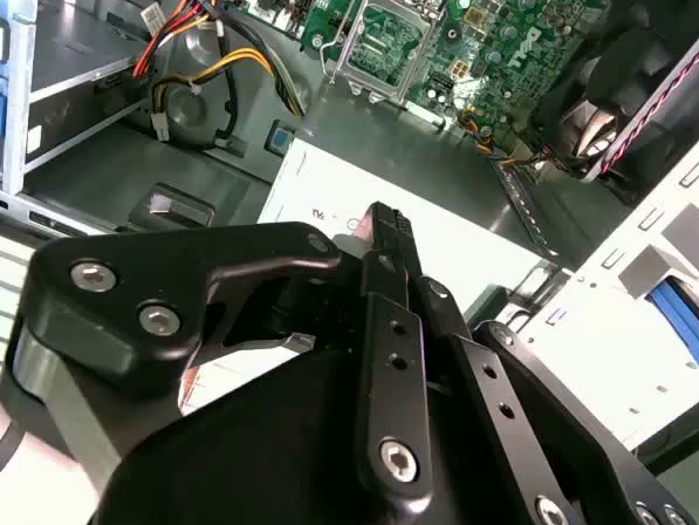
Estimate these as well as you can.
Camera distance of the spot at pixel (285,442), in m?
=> It's 0.068 meters away.
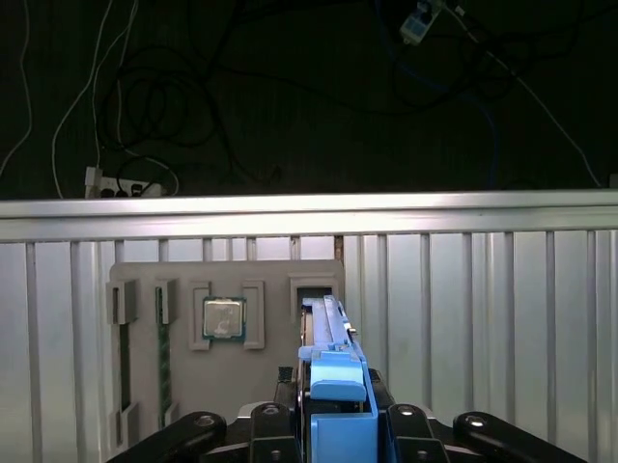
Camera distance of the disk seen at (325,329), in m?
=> It's 0.180 meters away.
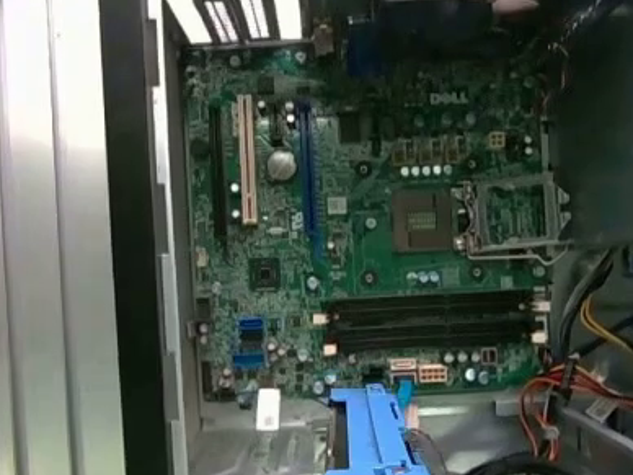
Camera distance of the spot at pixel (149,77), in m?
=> It's 0.297 meters away.
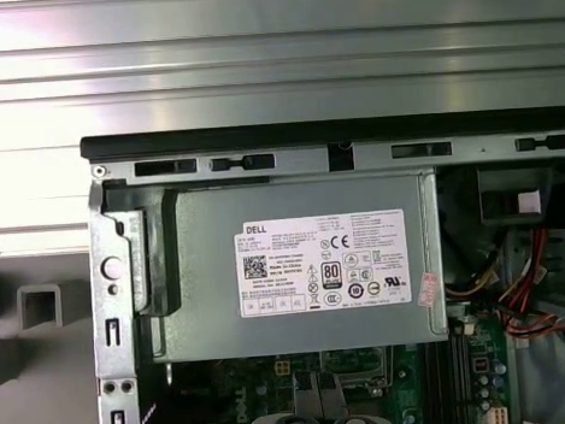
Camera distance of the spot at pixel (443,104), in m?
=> It's 0.382 meters away.
